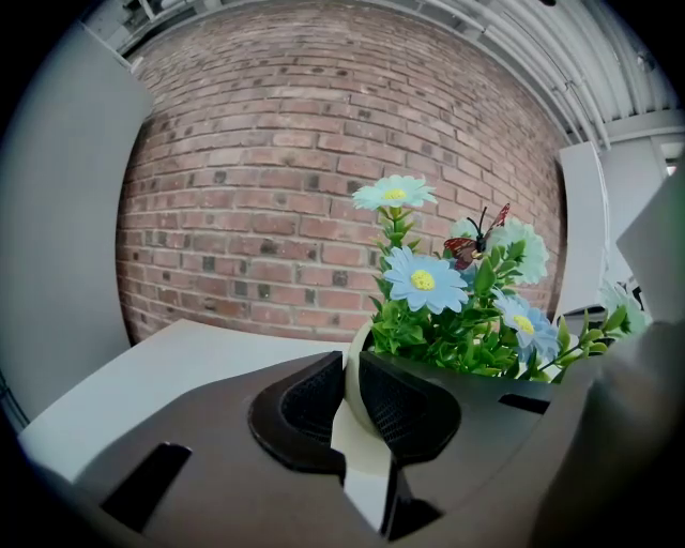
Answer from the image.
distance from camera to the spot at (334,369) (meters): 0.086
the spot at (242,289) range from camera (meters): 0.382
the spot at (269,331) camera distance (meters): 0.407
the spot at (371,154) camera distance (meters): 0.368
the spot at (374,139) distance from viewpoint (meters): 0.361
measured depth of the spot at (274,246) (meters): 0.377
